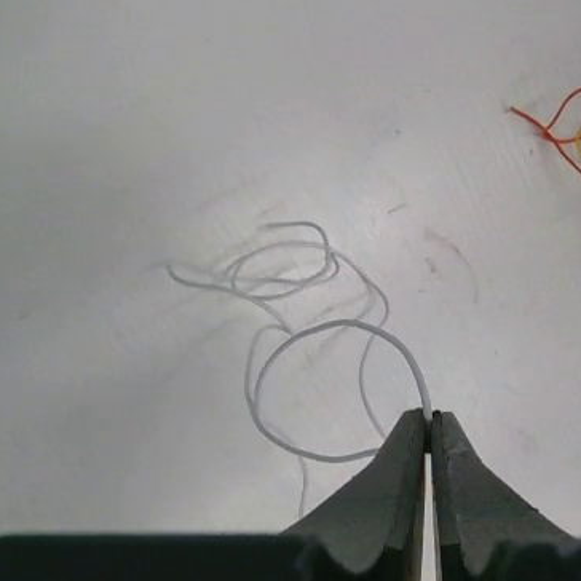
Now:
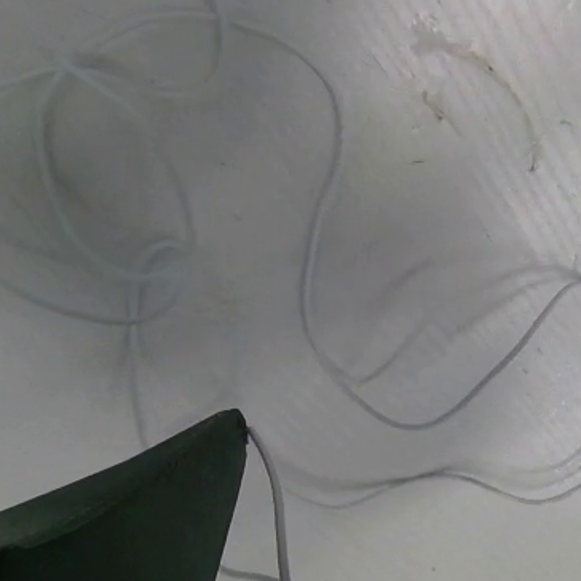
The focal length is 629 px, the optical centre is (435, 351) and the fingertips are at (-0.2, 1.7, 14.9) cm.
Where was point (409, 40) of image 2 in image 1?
[423, 234]
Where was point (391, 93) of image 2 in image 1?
[413, 257]
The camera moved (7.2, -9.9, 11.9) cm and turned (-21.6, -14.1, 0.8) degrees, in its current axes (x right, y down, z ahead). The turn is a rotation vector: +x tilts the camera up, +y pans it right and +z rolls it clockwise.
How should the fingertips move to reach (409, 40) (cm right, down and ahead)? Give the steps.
Same point in image 1: (423, 234)
Lens distortion: small
Without the rotation = (423, 234) rotated by (21.6, 14.1, -0.8) degrees = (590, -54)
Disparity in x = 590 - 409 = 181 px
Pixels from centre = 590 - 435 = 155 px
Depth = (focal length * move right - pixels from centre * move ahead) / disparity = (629 * 7.2 - 155 * 11.9) / 181 = (4528.8 - 1844.5) / 181 = 2684.3 / 181 = 14.8 cm
Right of the camera = (x - centre x) * depth / focal length = (409 - 435) * 14.8 / 629 = -0.6 cm
Down from the camera = (y - centre y) * depth / focal length = (40 - 351) * 14.8 / 629 = -7.3 cm
From the fingertips = (right, down, depth) - fingertips = (-0.6, -7.3, 14.8) - (-0.2, 1.7, 14.9) = (-0.4, -9.0, -0.1) cm
Between the fingers? no
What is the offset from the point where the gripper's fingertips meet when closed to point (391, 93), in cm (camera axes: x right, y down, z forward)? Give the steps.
Same point in image 1: (413, 257)
Lens distortion: small
Without the rotation = (413, 257) rotated by (21.6, 14.1, -0.8) degrees = (577, -22)
Disparity in x = 577 - 391 = 186 px
Pixels from centre = 577 - 435 = 142 px
Depth = (focal length * move right - pixels from centre * move ahead) / disparity = (629 * 7.2 - 142 * 11.9) / 186 = (4528.8 - 1689.8) / 186 = 2839 / 186 = 15.3 cm
Right of the camera = (x - centre x) * depth / focal length = (391 - 435) * 15.3 / 629 = -1.1 cm
Down from the camera = (y - centre y) * depth / focal length = (93 - 351) * 15.3 / 629 = -6.3 cm
From the fingertips = (right, down, depth) - fingertips = (-1.1, -6.3, 15.3) - (-0.2, 1.7, 14.9) = (-0.9, -8.0, 0.4) cm
Between the fingers? no
